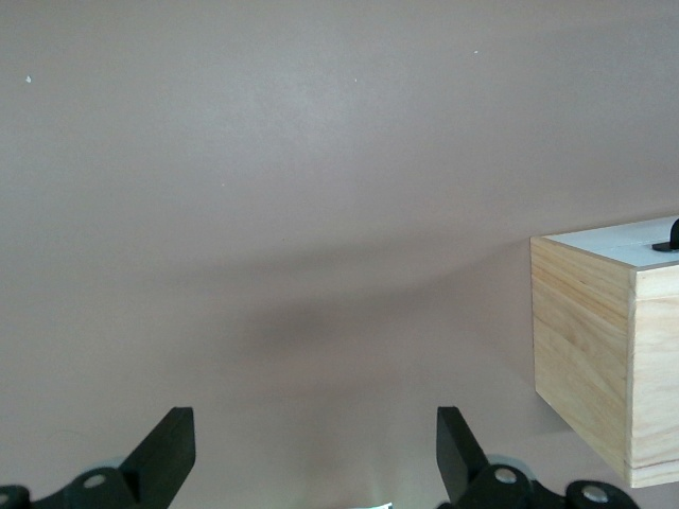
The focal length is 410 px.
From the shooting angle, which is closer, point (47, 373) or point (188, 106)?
point (188, 106)

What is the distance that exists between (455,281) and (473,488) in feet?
1.708

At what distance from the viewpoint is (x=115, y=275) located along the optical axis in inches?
22.33

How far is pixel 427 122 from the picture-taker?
21.70 inches

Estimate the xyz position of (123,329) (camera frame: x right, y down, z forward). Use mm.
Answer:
(-315, 100, 586)

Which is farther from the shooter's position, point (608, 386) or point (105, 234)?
point (105, 234)

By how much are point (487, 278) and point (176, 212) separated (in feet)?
1.483

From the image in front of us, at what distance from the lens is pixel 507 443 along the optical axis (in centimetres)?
67.9

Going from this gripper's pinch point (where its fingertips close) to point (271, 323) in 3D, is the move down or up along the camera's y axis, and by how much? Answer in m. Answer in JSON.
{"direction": "down", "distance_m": 0.032}

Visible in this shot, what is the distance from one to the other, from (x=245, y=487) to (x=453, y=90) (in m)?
0.680

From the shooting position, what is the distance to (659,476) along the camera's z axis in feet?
1.502

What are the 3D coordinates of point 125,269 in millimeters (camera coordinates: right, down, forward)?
(-301, 15, 567)

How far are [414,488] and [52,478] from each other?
576 millimetres

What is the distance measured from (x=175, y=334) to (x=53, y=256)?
19.3cm

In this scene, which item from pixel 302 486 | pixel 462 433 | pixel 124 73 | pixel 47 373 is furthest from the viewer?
pixel 302 486

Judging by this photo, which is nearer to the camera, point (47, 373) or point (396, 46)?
point (396, 46)

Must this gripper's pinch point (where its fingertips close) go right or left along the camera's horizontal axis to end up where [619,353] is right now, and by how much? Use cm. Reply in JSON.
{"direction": "right", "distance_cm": 31.0}

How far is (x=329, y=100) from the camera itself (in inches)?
21.07

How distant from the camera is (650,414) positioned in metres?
0.439

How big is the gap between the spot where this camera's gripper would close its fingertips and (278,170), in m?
0.434

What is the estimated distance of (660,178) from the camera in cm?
59.4

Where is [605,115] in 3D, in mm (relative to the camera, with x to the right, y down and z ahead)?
(365, -201, 566)

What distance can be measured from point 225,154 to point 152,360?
0.318 meters

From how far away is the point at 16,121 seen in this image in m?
0.513

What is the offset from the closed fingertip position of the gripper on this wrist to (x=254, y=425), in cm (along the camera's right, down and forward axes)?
(-12.8, 19.7, 47.3)

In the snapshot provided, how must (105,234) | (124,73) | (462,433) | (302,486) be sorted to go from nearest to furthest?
(462,433) → (124,73) → (105,234) → (302,486)

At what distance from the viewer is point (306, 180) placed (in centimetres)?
55.7
